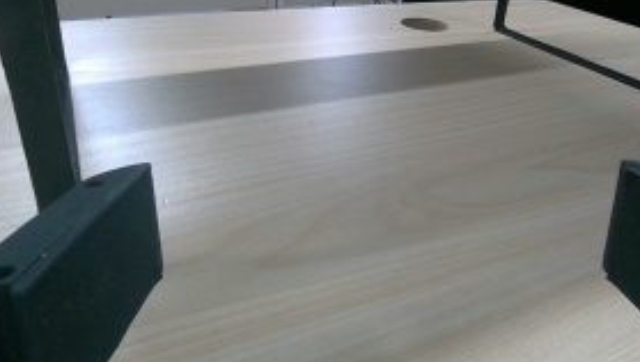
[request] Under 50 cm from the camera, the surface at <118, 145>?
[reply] Yes.
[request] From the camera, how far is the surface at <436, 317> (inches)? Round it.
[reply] Around 7 in.
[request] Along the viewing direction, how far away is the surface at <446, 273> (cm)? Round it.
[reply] Somewhere near 21 cm.
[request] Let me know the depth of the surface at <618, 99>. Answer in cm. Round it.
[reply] The camera is 41 cm from the surface at <618, 99>.
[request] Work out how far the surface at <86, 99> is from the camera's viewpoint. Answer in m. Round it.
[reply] Maybe 0.34 m.
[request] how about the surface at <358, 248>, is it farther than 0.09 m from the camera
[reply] Yes.
